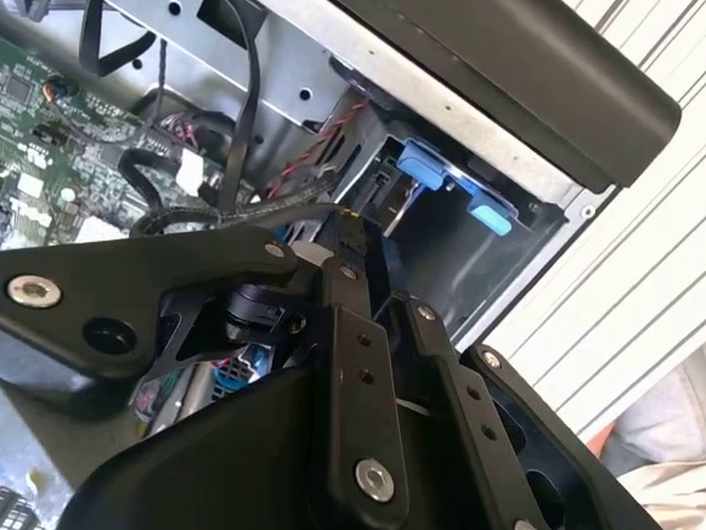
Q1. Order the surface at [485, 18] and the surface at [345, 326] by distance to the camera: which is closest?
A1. The surface at [345, 326]

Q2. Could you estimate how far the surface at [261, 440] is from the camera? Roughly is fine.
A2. About 3 inches

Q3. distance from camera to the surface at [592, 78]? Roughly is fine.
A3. About 6 inches

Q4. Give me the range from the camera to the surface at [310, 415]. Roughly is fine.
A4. About 3 inches

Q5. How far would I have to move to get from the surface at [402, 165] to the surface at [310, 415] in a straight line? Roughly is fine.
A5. About 4 inches

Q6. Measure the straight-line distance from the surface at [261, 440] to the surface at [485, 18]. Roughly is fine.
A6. About 5 inches

